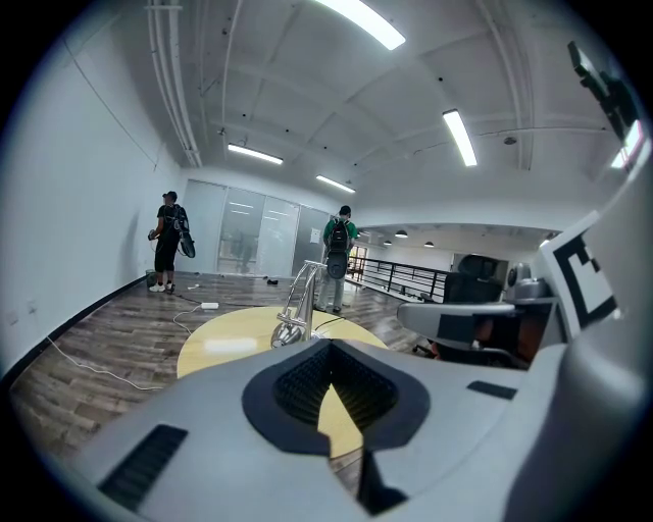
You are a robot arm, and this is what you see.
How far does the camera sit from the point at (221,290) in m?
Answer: Looks like 2.67 m.
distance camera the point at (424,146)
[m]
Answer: It's roughly 2.72 m from the lens.
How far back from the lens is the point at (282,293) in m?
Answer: Maybe 3.26 m.
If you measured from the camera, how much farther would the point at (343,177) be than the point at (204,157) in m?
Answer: About 1.79 m further away.
